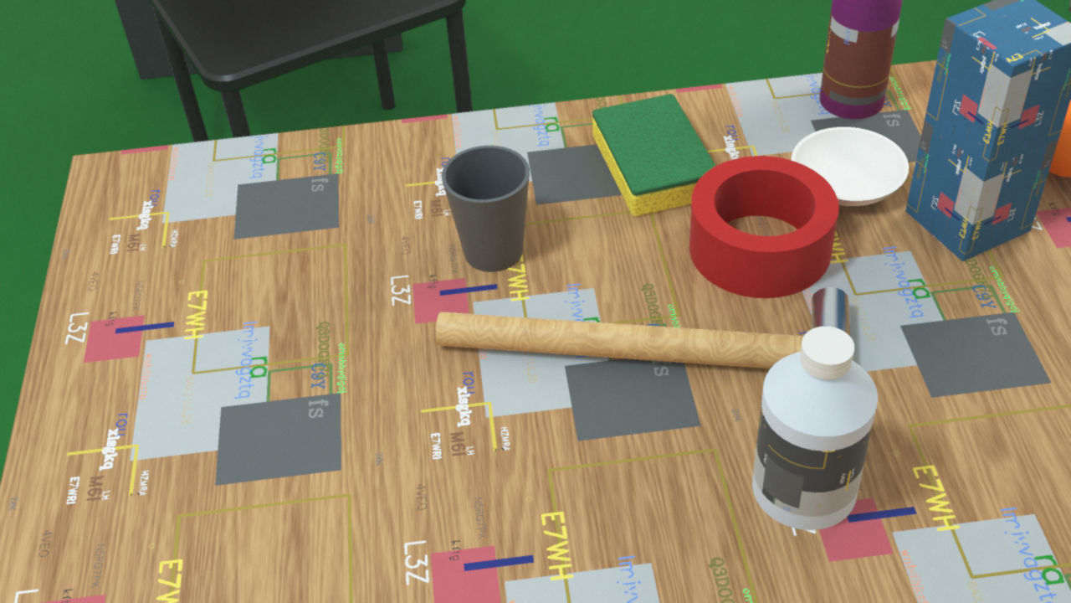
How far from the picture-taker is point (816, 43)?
104.87 inches

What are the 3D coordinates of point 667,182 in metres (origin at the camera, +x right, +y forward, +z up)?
(0.105, 1.020, 0.095)

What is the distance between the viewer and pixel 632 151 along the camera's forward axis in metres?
1.05

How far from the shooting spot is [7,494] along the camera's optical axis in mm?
870

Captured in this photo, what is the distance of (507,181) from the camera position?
992mm

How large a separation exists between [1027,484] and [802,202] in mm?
277

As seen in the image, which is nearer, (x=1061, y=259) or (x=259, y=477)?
(x=259, y=477)

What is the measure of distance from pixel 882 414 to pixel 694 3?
204.7 cm

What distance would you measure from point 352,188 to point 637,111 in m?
0.25

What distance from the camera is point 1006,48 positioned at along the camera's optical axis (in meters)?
0.86

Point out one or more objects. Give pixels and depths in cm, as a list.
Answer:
- hammer (638, 337): 91.0 cm

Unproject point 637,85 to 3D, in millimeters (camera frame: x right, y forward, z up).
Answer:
(206, 2593, 437)

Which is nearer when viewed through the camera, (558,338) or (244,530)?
(244,530)

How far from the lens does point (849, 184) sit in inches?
41.08

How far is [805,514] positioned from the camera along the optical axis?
80.7cm

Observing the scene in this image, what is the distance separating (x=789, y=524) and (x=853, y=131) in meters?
0.39

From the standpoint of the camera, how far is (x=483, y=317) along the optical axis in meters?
0.93

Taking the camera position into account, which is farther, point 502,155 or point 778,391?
point 502,155
